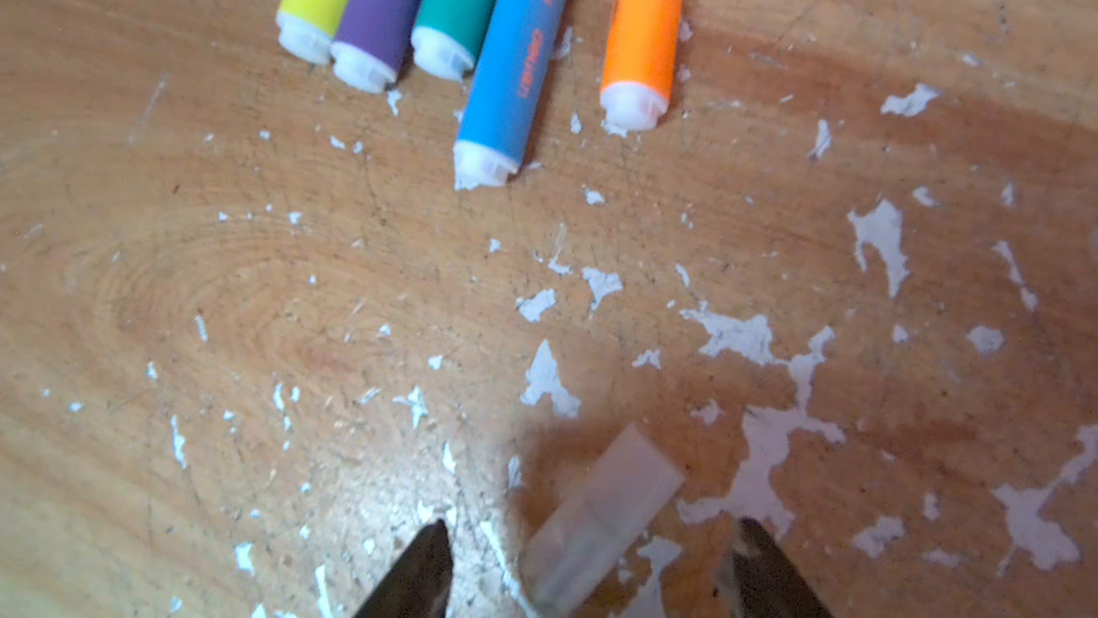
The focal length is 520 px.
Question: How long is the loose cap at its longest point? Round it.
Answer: 4 centimeters

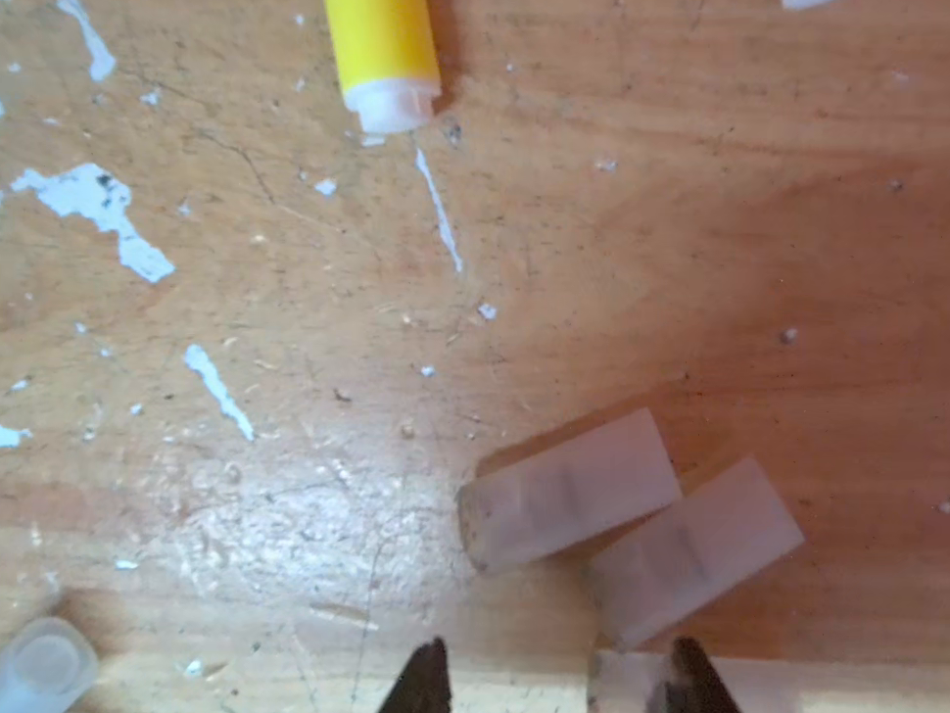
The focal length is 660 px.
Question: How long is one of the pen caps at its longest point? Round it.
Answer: 4 centimeters

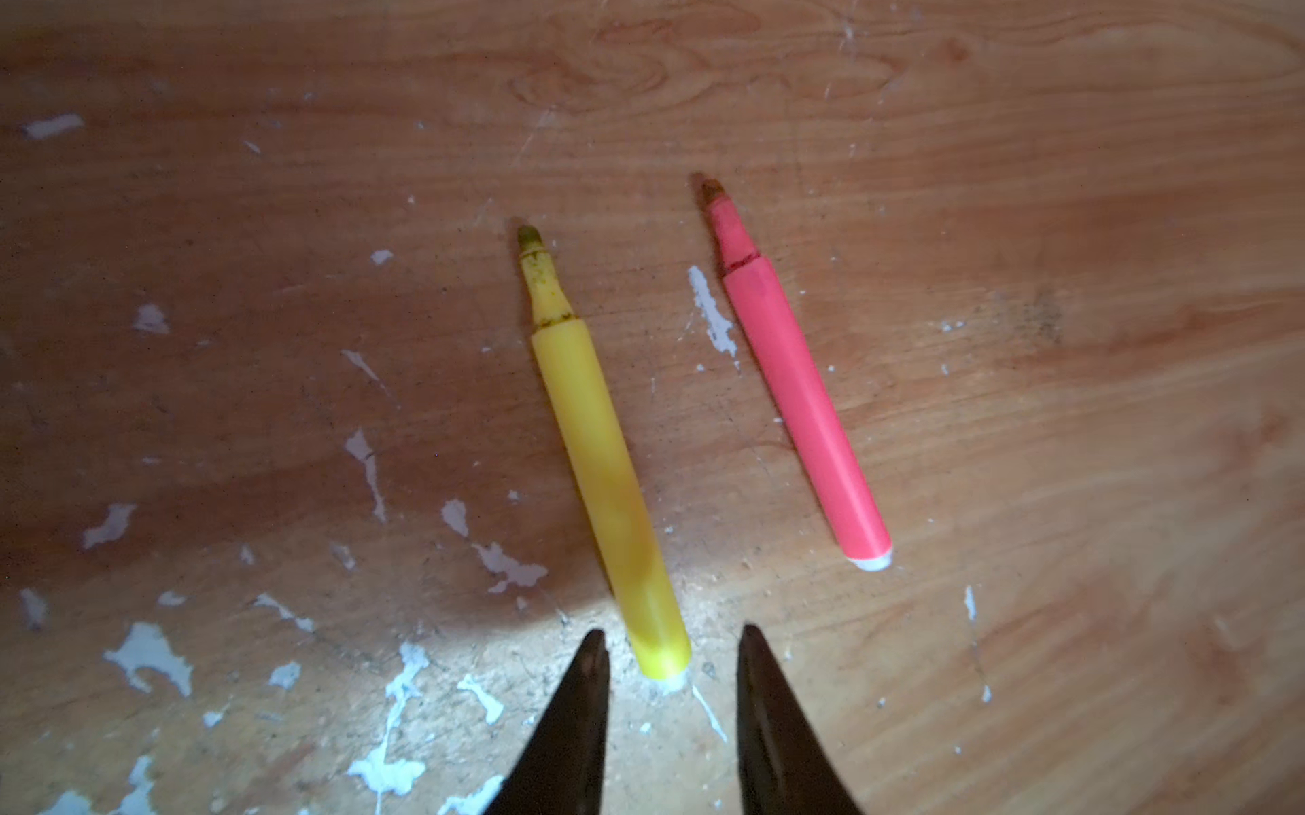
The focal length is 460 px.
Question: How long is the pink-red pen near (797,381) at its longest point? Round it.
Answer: 12 centimeters

